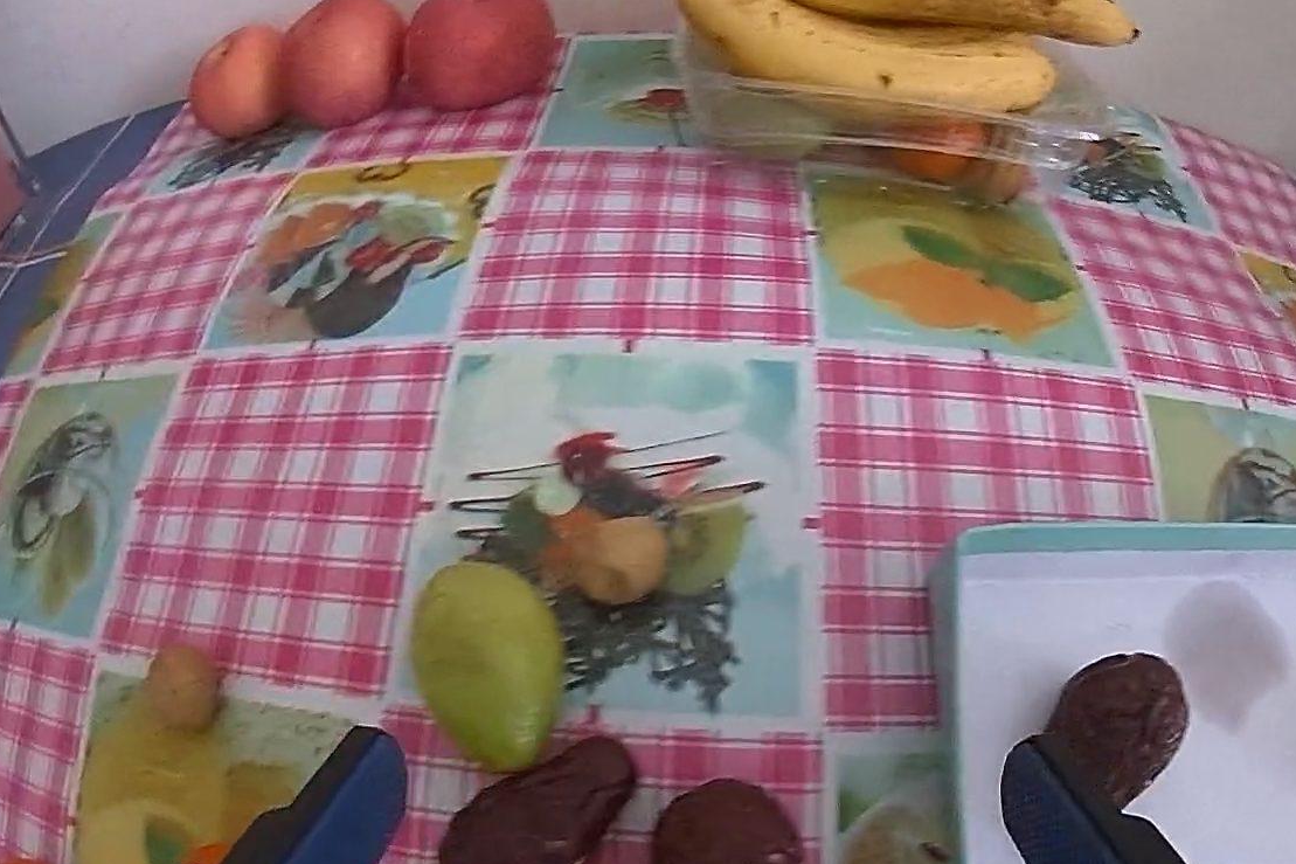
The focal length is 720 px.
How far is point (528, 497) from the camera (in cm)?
21.5
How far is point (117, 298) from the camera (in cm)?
25.7
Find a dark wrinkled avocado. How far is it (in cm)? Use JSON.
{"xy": [513, 847], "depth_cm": 14.5}
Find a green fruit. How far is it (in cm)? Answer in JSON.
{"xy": [487, 641], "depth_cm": 16.0}
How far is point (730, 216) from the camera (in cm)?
26.7
